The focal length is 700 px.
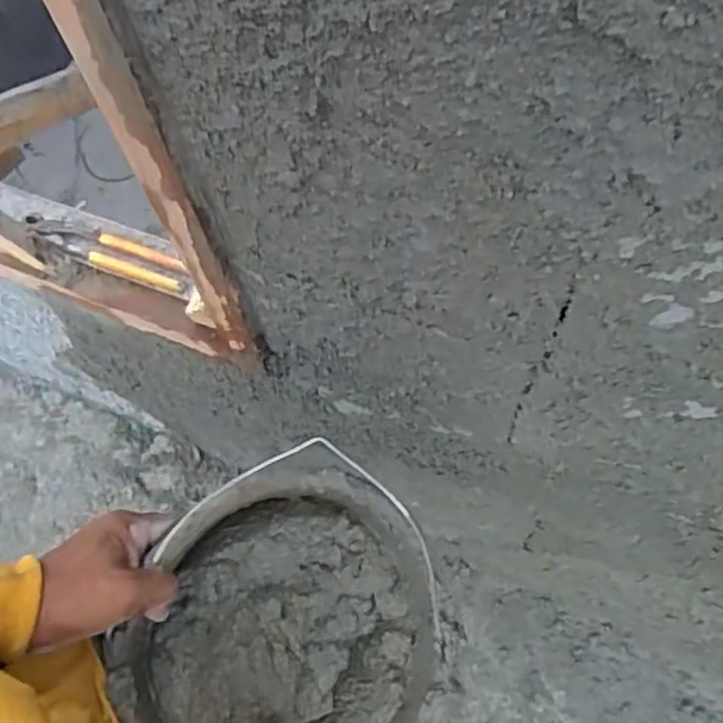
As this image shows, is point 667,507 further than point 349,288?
Yes

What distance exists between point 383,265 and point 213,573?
263 mm

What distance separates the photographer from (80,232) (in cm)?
85.4

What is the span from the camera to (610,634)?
1216 millimetres

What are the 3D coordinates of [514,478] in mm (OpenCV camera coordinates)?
(170, 131, 784)

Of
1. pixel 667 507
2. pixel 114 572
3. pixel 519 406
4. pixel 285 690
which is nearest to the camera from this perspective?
pixel 114 572

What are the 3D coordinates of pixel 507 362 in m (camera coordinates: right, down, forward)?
(0.114, 0.000, 0.549)

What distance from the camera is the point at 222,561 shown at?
533 mm

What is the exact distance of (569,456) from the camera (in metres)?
0.664

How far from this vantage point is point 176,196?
0.527 metres

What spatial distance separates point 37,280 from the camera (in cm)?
85.9

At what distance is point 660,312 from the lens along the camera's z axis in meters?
0.413

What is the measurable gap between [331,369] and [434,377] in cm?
13.9

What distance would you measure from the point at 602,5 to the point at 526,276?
19.3 centimetres

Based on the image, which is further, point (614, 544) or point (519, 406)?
point (614, 544)

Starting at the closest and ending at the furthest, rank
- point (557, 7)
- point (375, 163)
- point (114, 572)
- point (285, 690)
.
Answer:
point (557, 7), point (375, 163), point (114, 572), point (285, 690)

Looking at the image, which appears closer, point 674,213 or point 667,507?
point 674,213

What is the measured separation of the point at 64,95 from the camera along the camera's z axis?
1.050 metres

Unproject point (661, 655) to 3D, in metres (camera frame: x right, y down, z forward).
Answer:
(0.497, 0.488, 1.165)

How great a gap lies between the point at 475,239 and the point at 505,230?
0.025 m

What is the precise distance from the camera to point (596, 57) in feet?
0.929

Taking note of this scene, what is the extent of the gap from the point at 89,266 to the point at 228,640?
0.501 m

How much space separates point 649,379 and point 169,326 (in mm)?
534
